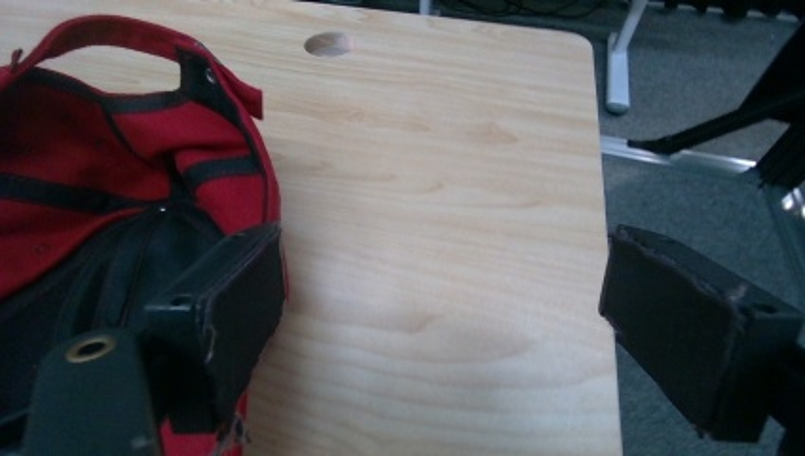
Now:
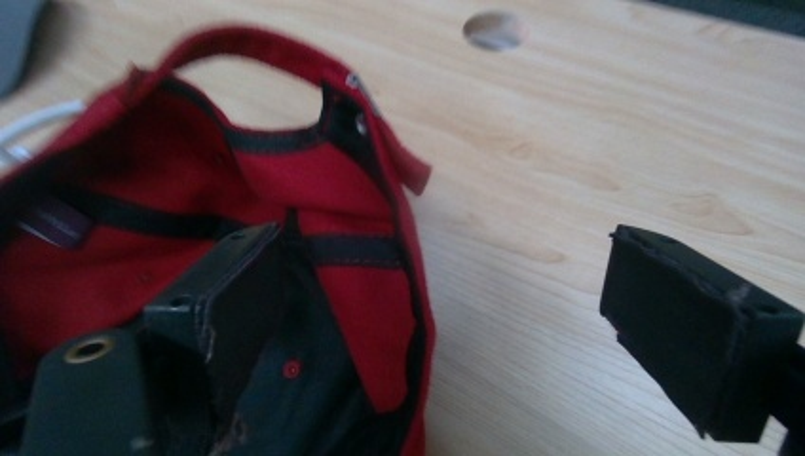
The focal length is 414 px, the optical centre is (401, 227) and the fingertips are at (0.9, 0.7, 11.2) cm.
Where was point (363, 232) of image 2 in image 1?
[227, 156]
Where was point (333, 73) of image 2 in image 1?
[183, 41]
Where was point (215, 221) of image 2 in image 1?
[104, 196]
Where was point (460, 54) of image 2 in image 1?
[304, 62]
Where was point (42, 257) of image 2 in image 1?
out of view
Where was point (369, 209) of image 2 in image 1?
[228, 139]
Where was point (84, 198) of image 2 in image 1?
out of view
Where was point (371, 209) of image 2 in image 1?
[229, 139]
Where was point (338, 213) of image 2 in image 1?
[205, 147]
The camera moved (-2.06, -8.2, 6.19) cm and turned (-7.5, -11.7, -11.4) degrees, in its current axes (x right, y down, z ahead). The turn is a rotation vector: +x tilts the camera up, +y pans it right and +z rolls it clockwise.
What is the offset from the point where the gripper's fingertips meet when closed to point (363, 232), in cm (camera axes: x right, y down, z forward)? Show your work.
Match in image 1: (227, 156)
Lens distortion: small
With the camera's turn undone = (227, 156) rotated by (7.5, 11.7, 11.4) degrees = (337, 80)
Disparity in y = 80 - 232 = -152 px
Pixels from centre = 80 - 227 = -147 px
Depth = (focal length · move down - pixels from centre · move ahead) / disparity = (414 · (-8.2) - (-147) · 6.19) / (-152) = (-3394.8 - (-909.93)) / (-152) = -2484.87 / (-152) = 16.3 cm
Right of the camera = (x - centre x) · depth / focal length = (363 - 401) · 16.3 / 414 = -1.5 cm
Down from the camera = (y - centre y) · depth / focal length = (232 - 227) · 16.3 / 414 = 0.2 cm
From the fingertips = (right, down, depth) - fingertips = (-1.5, 0.2, 16.3) - (0.9, 0.7, 11.2) = (-2.4, -0.5, 5.1) cm
Between the fingers? no
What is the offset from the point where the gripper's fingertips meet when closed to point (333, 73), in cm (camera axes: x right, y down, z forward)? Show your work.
Match in image 1: (183, 41)
Lens distortion: small
With the camera's turn undone = (183, 41) rotated by (7.5, 11.7, 11.4) degrees = (314, -44)
Disparity in y = -44 - 73 = -117 px
Pixels from centre = -44 - 227 = -271 px
Depth = (focal length · move down - pixels from centre · move ahead) / disparity = (414 · (-8.2) - (-271) · 6.19) / (-117) = (-3394.8 - (-1677.49)) / (-117) = -1717.31 / (-117) = 14.7 cm
Right of the camera = (x - centre x) · depth / focal length = (333 - 401) · 14.7 / 414 = -2.4 cm
Down from the camera = (y - centre y) · depth / focal length = (73 - 227) · 14.7 / 414 = -5.5 cm
From the fingertips = (right, down, depth) - fingertips = (-2.4, -5.5, 14.7) - (0.9, 0.7, 11.2) = (-3.3, -6.2, 3.5) cm
Between the fingers? no
